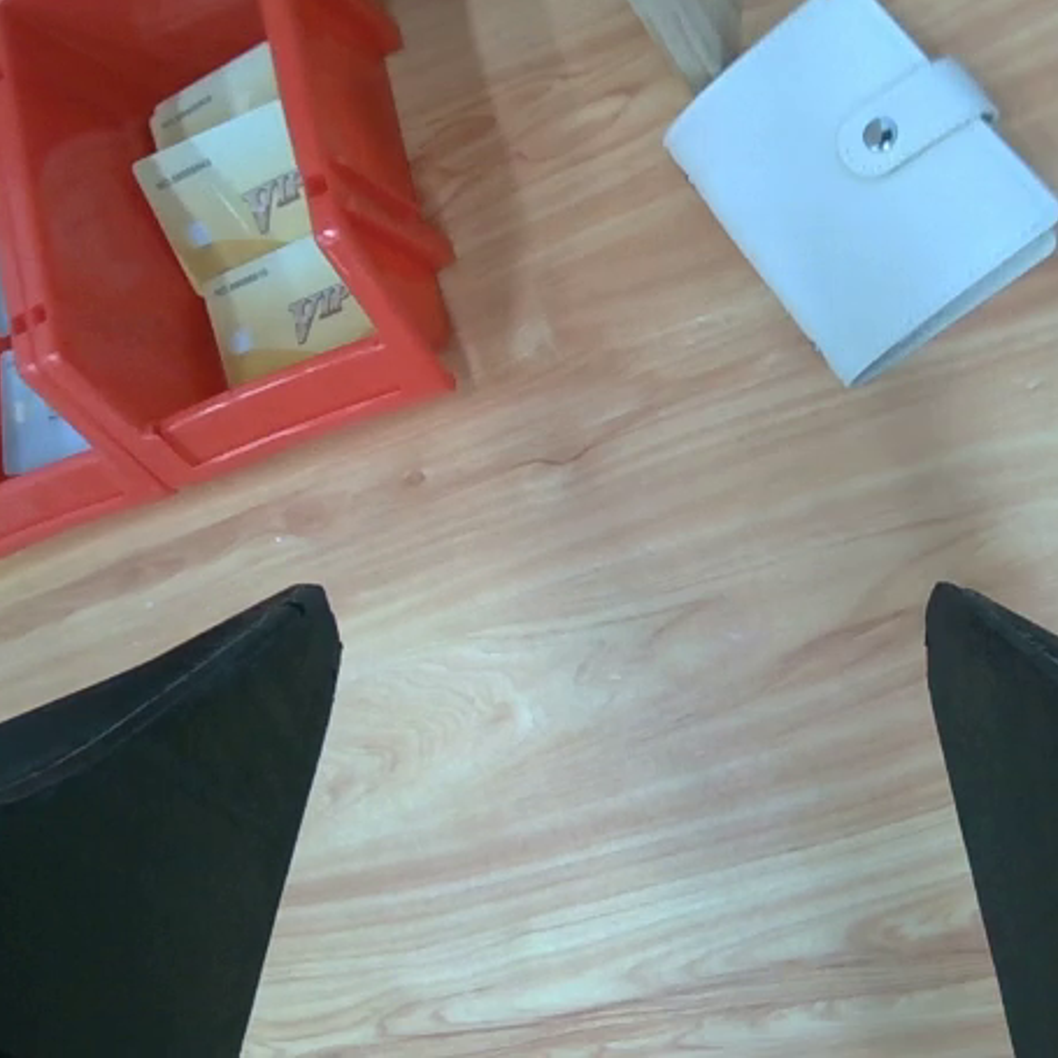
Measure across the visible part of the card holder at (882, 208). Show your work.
Physical size: about 8.2 cm
Opposite edges: (752, 262), (981, 86)
Size in the image = sqrt((981 - 752)^2 + (262 - 86)^2) = 289 px
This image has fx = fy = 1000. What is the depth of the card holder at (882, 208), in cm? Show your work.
Depth = focal length * physical size / size in the image = 1000 * 8.2 / 289 = 28.4 cm
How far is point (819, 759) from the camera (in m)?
0.312
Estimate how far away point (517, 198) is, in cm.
35.7
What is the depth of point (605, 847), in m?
0.334
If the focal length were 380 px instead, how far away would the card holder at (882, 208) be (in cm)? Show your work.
Depth = focal length * physical size / size in the image = 380 * 8.2 / 289 = 10.8 cm
